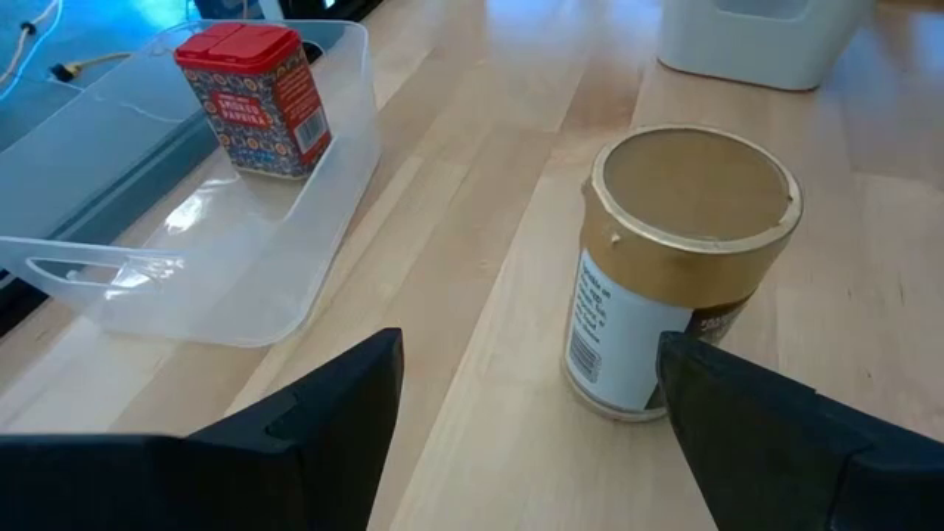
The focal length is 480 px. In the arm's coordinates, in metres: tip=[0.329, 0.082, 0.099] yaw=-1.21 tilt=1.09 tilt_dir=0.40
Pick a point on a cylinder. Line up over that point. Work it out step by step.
Cylinder: pixel (693, 199)
Spot straight below the gripper: (520, 500)
Error right in the image ≈ 0.054 m
Error up in the image ≈ 0.049 m
Image right, in the arm's axes = (cos(yaw), sin(yaw)) = (cos(-1.21), sin(-1.21)) = (0.353, -0.936)
Image up, in the arm's axes = (-sin(yaw), cos(yaw)) = (0.936, 0.353)
Move = error right * image right + error up * image up = 0.054 * (0.353, -0.936) + 0.049 * (0.936, 0.353) = (0.065, -0.033) m
Goal = tip + move = (0.329, 0.082) + (0.065, -0.033) = (0.394, 0.049) m
Length of the move = sqrt(0.065^2 + (-0.033)^2) = 0.073 m
Lined up before moving (within 0.02 m)? 0.073 >= 0.02, so no
